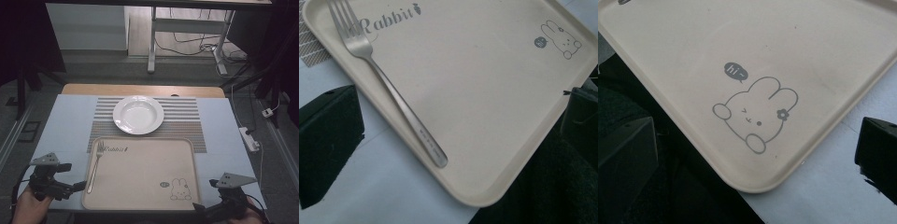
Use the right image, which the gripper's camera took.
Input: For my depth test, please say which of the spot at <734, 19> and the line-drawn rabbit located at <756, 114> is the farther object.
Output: the spot at <734, 19>
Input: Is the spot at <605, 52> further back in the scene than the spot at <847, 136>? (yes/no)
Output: yes
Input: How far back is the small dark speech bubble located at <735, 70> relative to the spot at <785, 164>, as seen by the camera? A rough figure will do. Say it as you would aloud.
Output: five centimetres
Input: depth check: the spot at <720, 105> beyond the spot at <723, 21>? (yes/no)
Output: no
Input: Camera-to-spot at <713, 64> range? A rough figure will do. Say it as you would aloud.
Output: twenty-three centimetres
